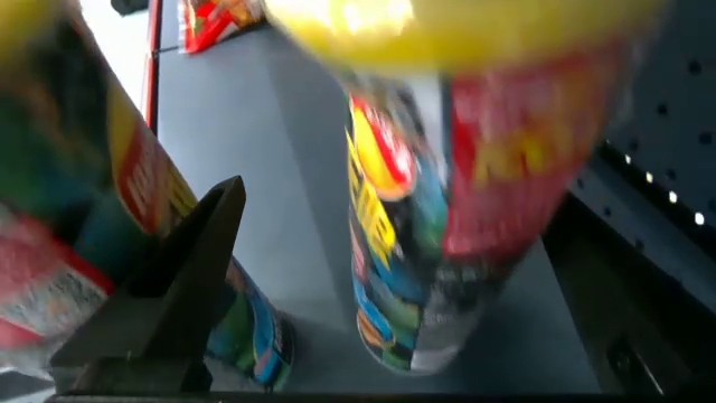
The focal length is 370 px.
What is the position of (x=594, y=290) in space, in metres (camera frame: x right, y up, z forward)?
(0.057, -0.021, 0.088)

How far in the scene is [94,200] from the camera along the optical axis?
0.08 m

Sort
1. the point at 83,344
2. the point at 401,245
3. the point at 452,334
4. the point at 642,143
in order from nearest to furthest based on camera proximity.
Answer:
the point at 83,344 < the point at 401,245 < the point at 452,334 < the point at 642,143

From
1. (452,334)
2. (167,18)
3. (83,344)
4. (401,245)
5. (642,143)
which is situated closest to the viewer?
(83,344)

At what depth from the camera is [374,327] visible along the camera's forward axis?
17.3 cm

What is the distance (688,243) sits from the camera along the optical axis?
185 mm

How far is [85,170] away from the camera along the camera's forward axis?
3.19 inches

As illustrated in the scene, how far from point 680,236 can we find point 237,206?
21.8 centimetres

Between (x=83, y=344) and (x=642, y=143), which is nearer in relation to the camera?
(x=83, y=344)

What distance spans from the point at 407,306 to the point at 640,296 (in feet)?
0.23

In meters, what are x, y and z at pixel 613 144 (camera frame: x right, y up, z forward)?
(0.151, 0.034, 0.214)

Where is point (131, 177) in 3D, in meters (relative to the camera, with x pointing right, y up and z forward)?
(-0.059, 0.007, 0.095)

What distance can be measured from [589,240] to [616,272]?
0.01 meters

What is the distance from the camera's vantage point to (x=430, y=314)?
0.411 feet

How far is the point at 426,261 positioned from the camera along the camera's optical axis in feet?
0.32

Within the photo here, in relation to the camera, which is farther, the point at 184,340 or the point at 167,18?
the point at 167,18

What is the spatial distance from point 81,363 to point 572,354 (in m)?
0.23

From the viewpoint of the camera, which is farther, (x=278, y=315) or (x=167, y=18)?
(x=167, y=18)

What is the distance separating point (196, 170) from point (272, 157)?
65 millimetres

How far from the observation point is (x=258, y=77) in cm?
39.2

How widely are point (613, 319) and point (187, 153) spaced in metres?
0.33

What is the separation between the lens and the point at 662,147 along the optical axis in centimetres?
18.7

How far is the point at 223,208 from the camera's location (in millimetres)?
109
